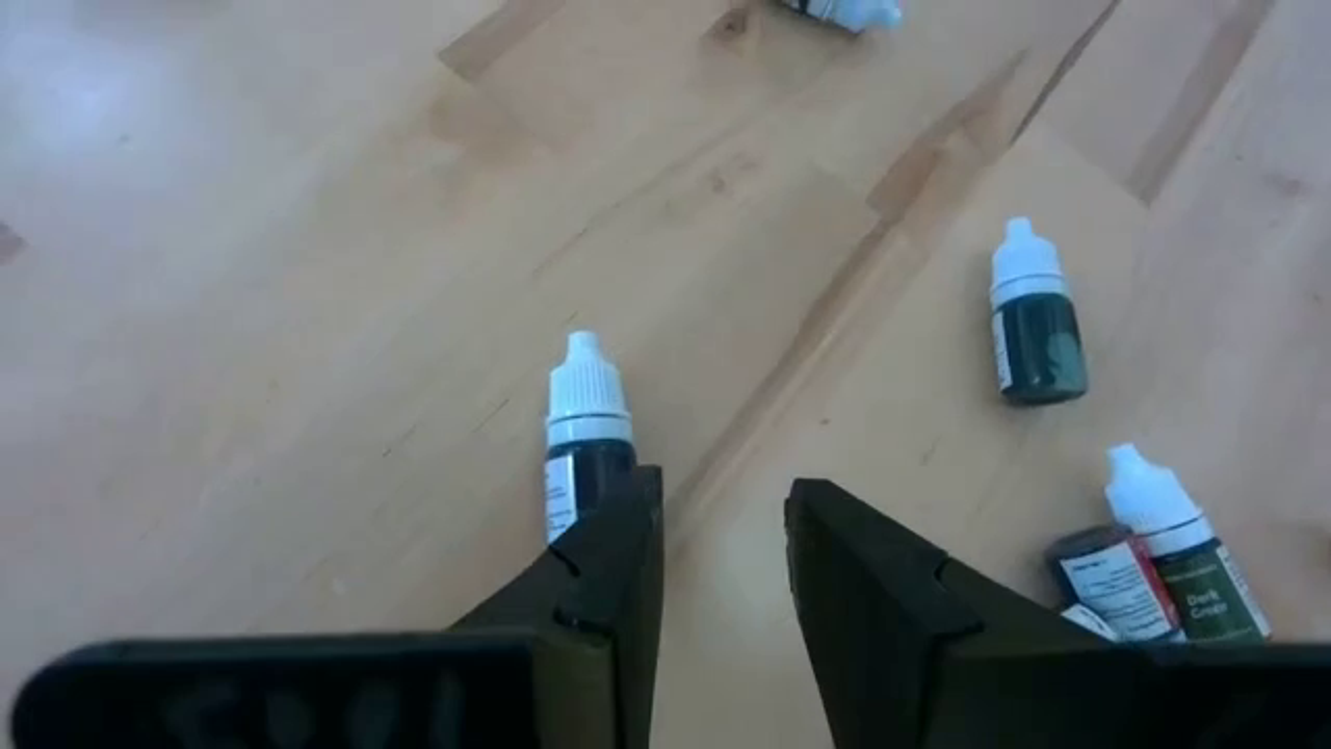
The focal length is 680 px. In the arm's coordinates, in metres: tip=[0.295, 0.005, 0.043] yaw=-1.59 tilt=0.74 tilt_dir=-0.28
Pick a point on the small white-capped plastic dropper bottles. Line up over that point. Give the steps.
Small white-capped plastic dropper bottles: at (1034, 319)
Going straight down, the gripper lands at: (675, 535)
Gap right in the picture ≈ 0.083 m
Gap up in the picture ≈ 0.051 m
Picture right, in the arm's axes = (cos(yaw), sin(yaw)) = (cos(-1.59), sin(-1.59)) = (-0.019, -1.000)
Picture up, in the arm's axes = (-sin(yaw), cos(yaw)) = (1.000, -0.019)
Move = gap right × picture right + gap up × picture up = 0.083 × (-0.019, -1.000) + 0.051 × (1.000, -0.019) = (0.049, -0.084) m
New position = tip + move = (0.295, 0.005) + (0.049, -0.084) = (0.344, -0.079) m
Distance to move = √(0.049² + (-0.084)²) = 0.097 m
Lined up before the move (within 0.02 m)? 0.097 ≥ 0.02, so no
